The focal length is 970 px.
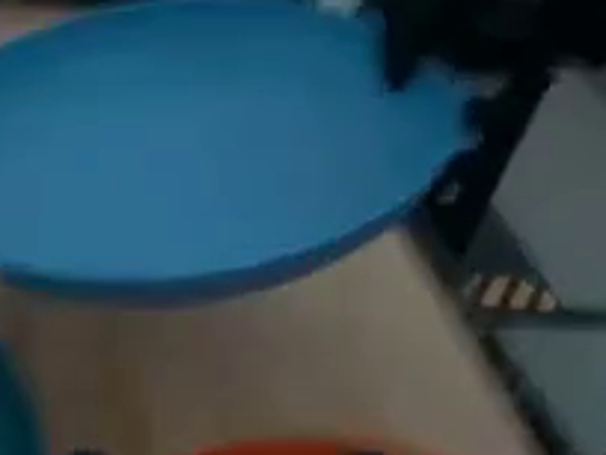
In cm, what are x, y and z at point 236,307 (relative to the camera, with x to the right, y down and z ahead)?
(-3.0, 3.5, 41.4)

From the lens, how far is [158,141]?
0.362m

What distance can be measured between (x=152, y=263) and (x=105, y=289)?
0.088ft

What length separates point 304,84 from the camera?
0.378m

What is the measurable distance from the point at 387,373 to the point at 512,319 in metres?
1.560

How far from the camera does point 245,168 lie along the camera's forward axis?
350 millimetres

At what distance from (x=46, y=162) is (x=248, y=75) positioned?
0.090m

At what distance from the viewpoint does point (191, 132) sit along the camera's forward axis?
366 mm

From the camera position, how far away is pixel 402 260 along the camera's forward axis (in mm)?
479

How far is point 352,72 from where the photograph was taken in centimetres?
37.6

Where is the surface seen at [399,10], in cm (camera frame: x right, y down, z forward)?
(3.2, -7.6, 36.0)

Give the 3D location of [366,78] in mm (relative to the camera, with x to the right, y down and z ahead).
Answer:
(22, -54, 371)

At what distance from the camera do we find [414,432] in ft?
1.250

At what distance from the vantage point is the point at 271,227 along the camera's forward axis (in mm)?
316

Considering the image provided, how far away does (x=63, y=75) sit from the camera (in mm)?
378
